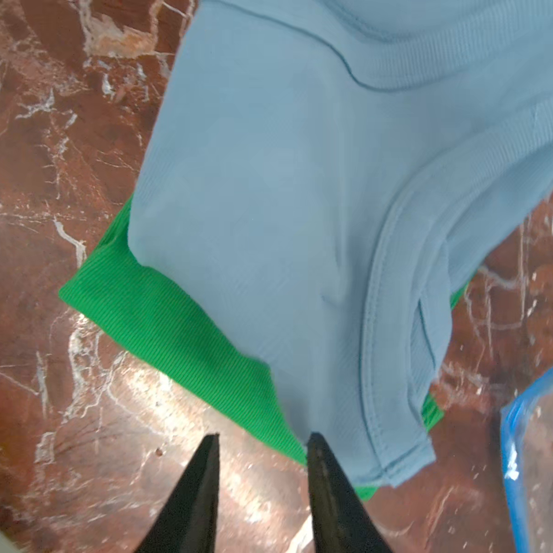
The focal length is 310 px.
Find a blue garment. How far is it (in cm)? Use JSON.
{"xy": [366, 135], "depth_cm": 14.0}
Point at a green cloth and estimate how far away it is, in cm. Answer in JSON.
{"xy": [126, 296], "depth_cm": 14.6}
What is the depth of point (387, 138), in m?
0.142
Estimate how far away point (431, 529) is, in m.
0.191
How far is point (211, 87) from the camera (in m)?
0.125
